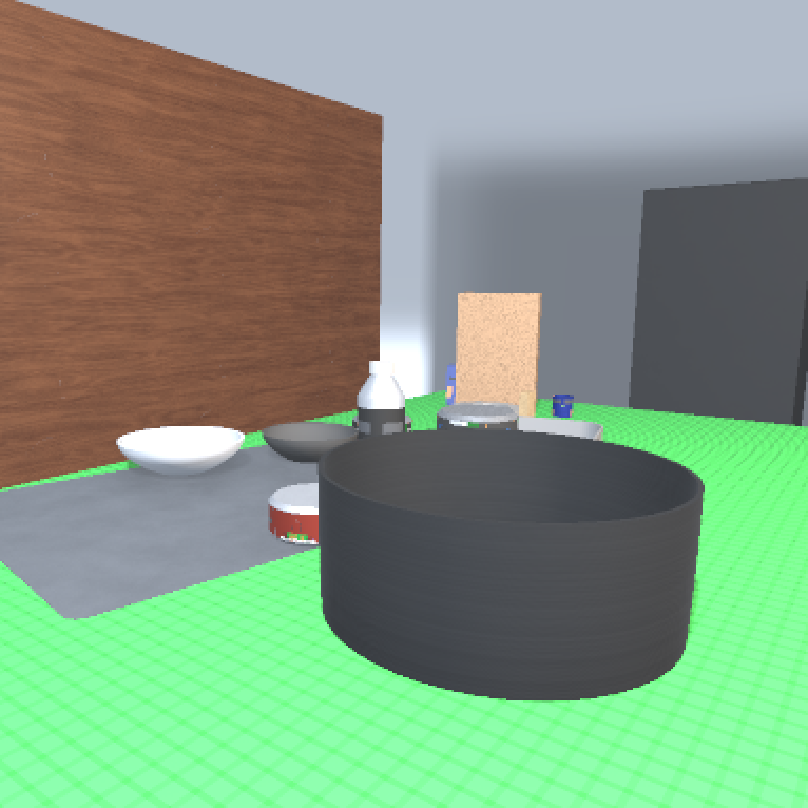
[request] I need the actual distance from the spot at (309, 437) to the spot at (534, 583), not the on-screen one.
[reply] 628 mm
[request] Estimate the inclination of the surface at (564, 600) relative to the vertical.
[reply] 1°
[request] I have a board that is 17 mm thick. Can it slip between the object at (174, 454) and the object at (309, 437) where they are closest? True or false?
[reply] true
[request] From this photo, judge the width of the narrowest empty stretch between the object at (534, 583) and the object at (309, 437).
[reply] 271 mm
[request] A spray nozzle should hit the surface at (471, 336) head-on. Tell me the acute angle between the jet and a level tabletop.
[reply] 0°
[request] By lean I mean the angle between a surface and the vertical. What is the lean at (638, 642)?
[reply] 2°
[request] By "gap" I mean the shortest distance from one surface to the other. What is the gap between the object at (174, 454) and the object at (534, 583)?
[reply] 278 mm
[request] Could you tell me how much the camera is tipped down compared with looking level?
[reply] 9°
